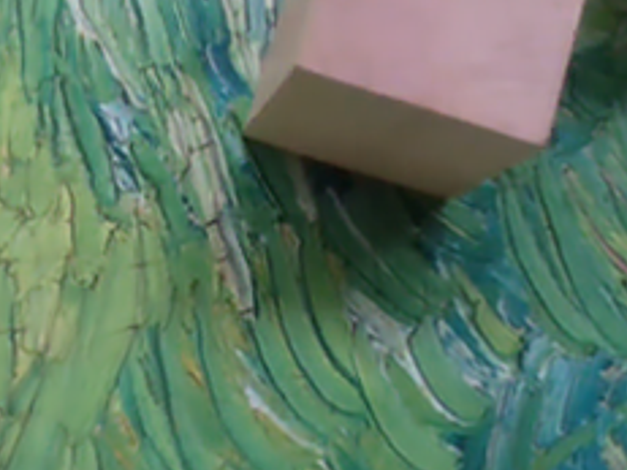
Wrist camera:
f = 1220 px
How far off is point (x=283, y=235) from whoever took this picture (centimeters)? Approx. 31.2 cm
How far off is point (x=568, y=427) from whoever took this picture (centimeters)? Approx. 32.3 cm
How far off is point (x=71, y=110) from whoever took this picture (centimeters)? Approx. 30.3 cm
